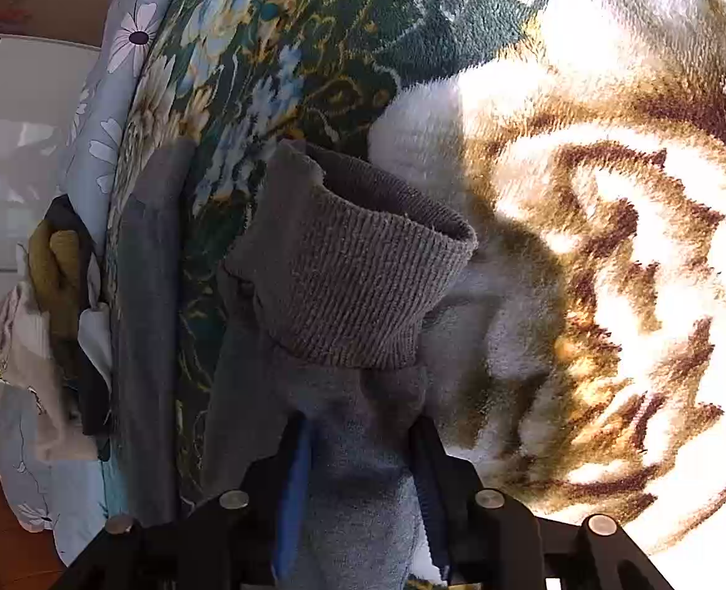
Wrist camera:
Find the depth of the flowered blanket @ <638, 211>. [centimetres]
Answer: Roughly 8.4 cm.
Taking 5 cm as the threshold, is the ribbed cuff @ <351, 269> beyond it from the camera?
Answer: yes
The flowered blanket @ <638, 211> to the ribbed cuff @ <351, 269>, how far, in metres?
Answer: Approximately 0.085 m.
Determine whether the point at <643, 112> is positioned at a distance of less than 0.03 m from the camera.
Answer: no
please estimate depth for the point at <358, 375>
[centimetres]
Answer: Maybe 12.2 cm.
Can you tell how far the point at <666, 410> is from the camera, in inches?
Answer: The depth is 3.0 in.
